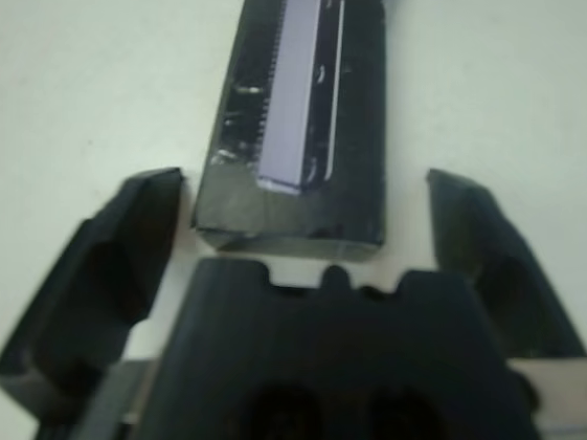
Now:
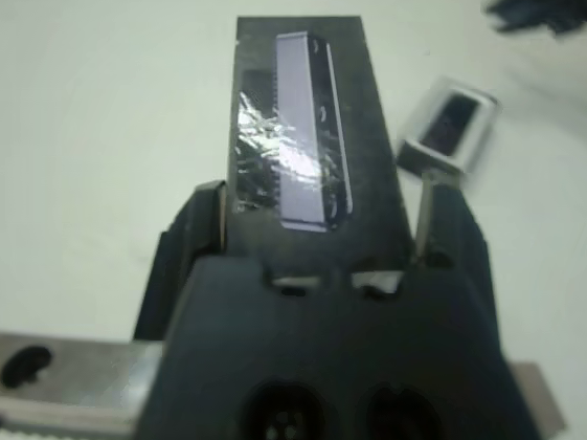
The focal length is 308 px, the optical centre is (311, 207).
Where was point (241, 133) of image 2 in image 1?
moved
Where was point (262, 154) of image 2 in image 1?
moved
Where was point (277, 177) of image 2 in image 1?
moved
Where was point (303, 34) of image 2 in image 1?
moved
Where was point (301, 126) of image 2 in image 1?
moved
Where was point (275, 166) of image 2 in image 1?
moved
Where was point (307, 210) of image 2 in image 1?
moved
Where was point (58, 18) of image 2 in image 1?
out of view
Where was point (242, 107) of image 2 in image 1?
moved
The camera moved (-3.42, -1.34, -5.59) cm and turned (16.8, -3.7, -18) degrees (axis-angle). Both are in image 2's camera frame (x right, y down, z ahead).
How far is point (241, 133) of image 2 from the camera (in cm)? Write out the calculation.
In image 1: it moved, so can't triangulate
Estimated depth ~ 11.1 cm
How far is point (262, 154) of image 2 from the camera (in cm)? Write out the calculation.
In image 1: it moved, so can't triangulate
Estimated depth ~ 10.5 cm
